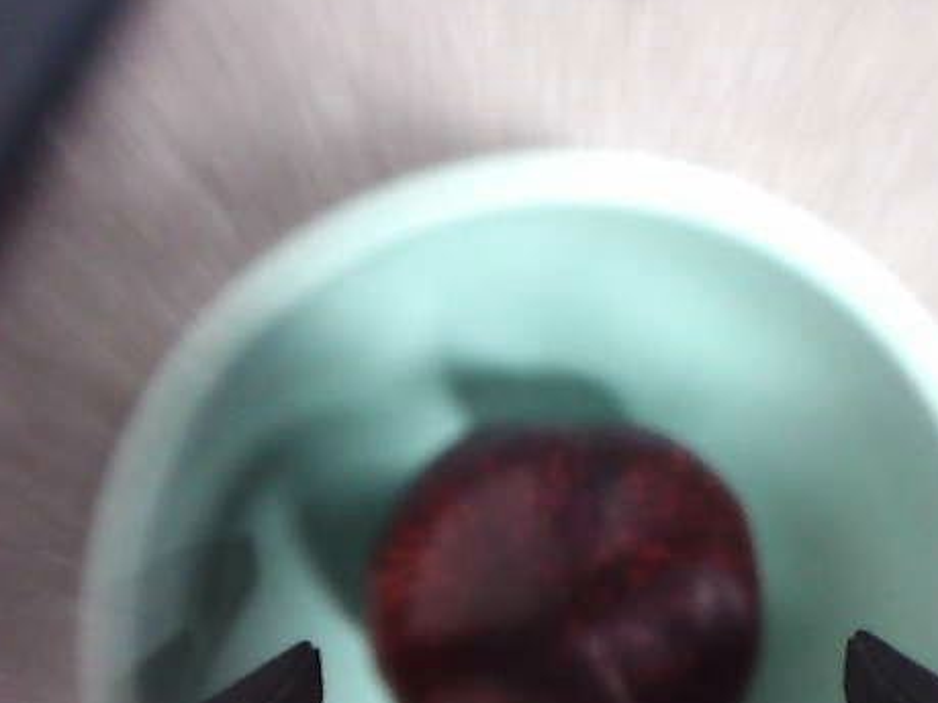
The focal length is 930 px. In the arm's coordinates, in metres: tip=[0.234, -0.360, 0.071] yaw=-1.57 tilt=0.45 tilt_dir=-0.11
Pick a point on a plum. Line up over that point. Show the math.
Plum: pixel (565, 614)
Going straight down, the gripper lands at: (594, 663)
Gap right in the picture: about -0.004 m
Gap up in the picture: about 0.008 m
Picture right, in the arm's axes = (cos(yaw), sin(yaw)) = (cos(-1.57), sin(-1.57)) = (0.001, -1.000)
Picture up, in the arm's axes = (-sin(yaw), cos(yaw)) = (1.000, 0.001)
Move = gap right * picture right + gap up * picture up = -0.004 * (0.001, -1.000) + 0.008 * (1.000, 0.001) = (0.008, 0.004) m
New position = tip + move = (0.234, -0.360) + (0.008, 0.004) = (0.242, -0.356) m
Length of the move = sqrt(0.008^2 + 0.004^2) = 0.009 m
Lined up before moving (within 0.02 m)? 0.009 < 0.02, so yes
